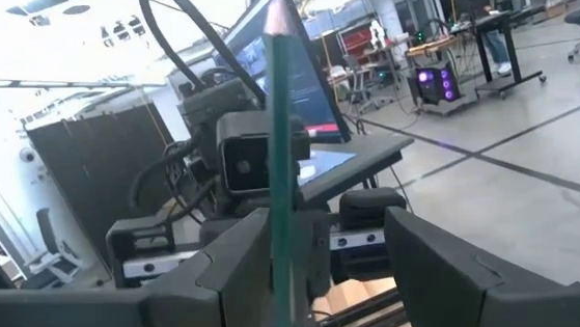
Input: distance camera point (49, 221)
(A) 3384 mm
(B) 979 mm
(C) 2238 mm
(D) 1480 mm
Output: A
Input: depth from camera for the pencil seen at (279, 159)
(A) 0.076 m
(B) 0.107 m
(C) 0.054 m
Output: B
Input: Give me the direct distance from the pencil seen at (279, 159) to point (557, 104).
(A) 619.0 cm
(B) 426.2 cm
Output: B
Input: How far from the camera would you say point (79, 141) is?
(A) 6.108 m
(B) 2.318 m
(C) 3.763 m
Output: C
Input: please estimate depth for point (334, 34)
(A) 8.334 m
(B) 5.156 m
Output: B
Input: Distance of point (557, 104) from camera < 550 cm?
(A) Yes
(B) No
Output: A
